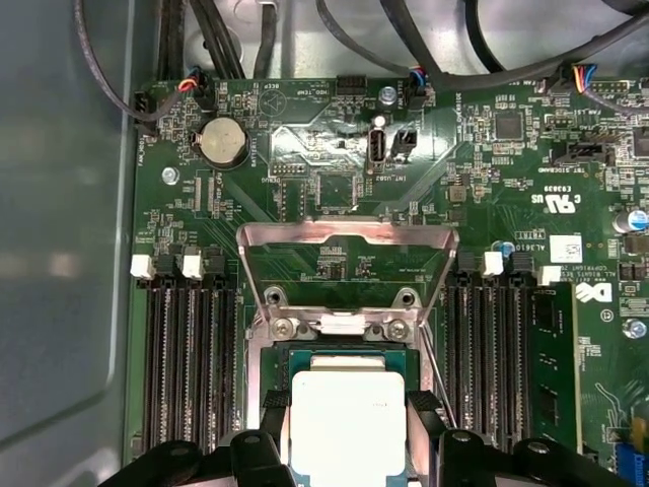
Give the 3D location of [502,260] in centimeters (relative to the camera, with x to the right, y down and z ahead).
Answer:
(7.0, 0.5, 15.8)

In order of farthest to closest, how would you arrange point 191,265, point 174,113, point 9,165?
point 174,113, point 191,265, point 9,165

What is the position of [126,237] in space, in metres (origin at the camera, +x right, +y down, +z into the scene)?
(-0.085, -0.005, 0.171)

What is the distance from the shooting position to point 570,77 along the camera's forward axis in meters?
0.157

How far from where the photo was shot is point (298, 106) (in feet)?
0.576

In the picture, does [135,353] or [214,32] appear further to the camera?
[214,32]

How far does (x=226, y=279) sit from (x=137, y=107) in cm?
8.3

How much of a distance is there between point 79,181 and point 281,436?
0.368ft

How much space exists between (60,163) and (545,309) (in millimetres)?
179

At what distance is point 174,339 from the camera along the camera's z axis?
0.166 m

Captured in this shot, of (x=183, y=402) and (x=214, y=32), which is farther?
(x=214, y=32)

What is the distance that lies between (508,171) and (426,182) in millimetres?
35

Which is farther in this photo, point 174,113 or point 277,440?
point 174,113

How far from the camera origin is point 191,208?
0.174 meters

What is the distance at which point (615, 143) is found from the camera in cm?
17.0

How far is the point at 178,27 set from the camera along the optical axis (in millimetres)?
196

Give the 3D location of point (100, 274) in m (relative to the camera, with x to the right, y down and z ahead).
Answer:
(-0.087, 0.010, 0.155)

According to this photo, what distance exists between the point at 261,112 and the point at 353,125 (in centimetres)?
4.1

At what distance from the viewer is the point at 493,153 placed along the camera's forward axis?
0.562 ft

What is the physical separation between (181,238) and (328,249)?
0.208 feet

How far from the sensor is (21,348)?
0.382ft

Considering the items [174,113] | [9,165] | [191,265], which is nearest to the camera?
[9,165]

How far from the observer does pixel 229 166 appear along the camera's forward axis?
173 mm
